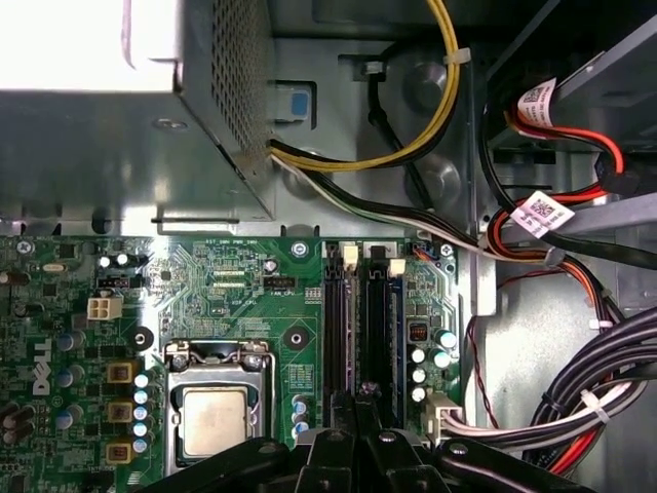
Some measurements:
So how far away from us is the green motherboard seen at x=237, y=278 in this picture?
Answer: Depth: 19.9 cm.
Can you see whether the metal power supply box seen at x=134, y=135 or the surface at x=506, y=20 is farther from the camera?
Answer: The surface at x=506, y=20, it's more distant.
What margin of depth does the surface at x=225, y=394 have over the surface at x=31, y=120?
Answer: 11.9 cm behind.
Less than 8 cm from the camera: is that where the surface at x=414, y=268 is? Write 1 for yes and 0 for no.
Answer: 0
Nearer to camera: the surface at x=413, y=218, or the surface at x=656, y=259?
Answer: Going with the surface at x=656, y=259.
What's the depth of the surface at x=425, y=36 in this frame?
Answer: It's about 21.3 cm away.
